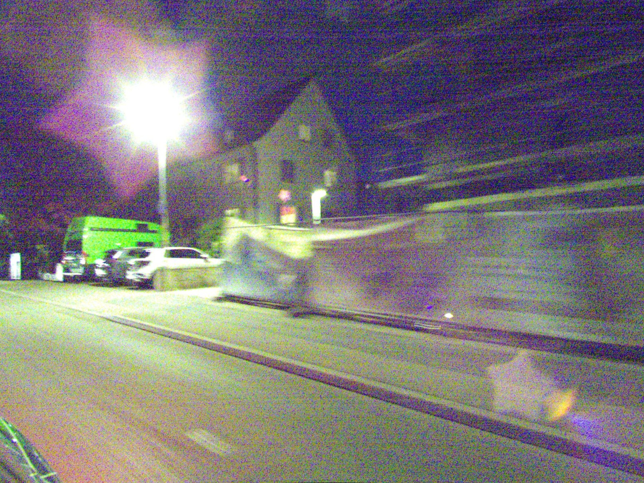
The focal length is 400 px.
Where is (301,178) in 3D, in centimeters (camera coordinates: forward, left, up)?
(2593, 132, 398)

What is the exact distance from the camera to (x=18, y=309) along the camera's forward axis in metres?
11.4

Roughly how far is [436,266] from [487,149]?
22.2 feet

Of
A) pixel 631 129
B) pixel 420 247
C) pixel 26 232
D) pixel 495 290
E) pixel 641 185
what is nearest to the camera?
pixel 495 290

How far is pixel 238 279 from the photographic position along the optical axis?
10499 millimetres

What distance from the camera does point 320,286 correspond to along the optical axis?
8.39 m

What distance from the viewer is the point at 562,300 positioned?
17.6 feet

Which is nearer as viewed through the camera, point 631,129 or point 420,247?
point 420,247

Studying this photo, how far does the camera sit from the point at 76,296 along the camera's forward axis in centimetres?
1429

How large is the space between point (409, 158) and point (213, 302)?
760cm

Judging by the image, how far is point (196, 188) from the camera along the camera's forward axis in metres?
28.3

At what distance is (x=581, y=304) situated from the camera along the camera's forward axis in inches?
204

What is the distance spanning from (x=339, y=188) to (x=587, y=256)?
23898 millimetres

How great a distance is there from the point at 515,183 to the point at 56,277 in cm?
2286

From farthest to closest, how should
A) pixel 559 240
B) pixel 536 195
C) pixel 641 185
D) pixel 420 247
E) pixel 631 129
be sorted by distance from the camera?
pixel 536 195, pixel 631 129, pixel 641 185, pixel 420 247, pixel 559 240

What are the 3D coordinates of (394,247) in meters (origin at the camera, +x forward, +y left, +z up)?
(7.10, -1.30, -0.11)

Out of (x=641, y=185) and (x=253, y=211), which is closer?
(x=641, y=185)

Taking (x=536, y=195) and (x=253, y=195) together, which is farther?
(x=253, y=195)

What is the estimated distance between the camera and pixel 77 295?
47.9 ft

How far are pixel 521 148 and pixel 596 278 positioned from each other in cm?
696

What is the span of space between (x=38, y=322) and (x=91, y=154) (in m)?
23.5

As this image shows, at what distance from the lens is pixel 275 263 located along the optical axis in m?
9.42

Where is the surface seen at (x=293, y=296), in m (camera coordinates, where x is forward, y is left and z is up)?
(8.94, 0.63, -1.18)
